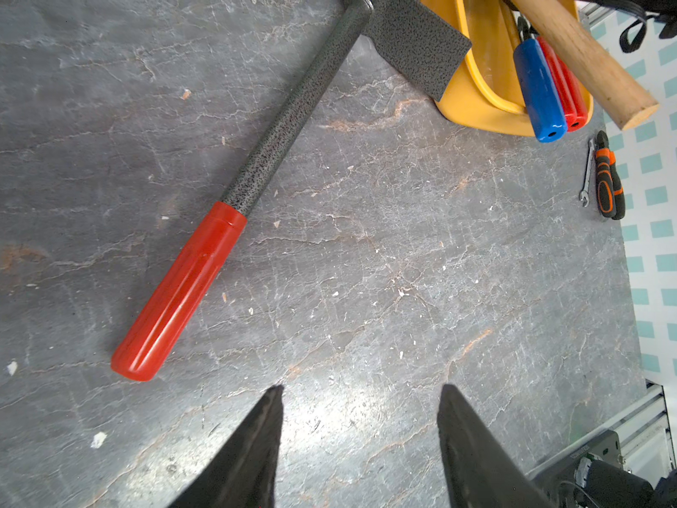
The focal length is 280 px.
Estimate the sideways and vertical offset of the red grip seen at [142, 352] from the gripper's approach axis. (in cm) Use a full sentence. The in-plane displacement from the gripper axis to the red grip seen at [142, 352] amounts to 12.6 centimeters to the left and 3.8 centimeters down.
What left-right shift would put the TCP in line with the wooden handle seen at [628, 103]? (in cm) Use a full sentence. Centering the tool tip on the wooden handle seen at [628, 103] calls for a sideways translation of 19.4 centimeters to the right.
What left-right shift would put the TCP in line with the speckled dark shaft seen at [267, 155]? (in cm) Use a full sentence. Centering the tool tip on the speckled dark shaft seen at [267, 155] calls for a sideways translation of 6.8 centimeters to the left.
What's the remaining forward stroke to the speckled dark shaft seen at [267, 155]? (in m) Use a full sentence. The approach-axis offset between the TCP and the speckled dark shaft seen at [267, 155] is 0.156 meters.
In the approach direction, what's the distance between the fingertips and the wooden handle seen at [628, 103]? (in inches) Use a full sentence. Measured along the approach axis, the fingertips are short of the wooden handle seen at [628, 103] by 6.4 inches.
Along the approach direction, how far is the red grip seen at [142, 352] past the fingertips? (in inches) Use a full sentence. Ignoring sideways offset, the red grip seen at [142, 352] is ahead of the fingertips along the gripper's axis by 2.4 inches.
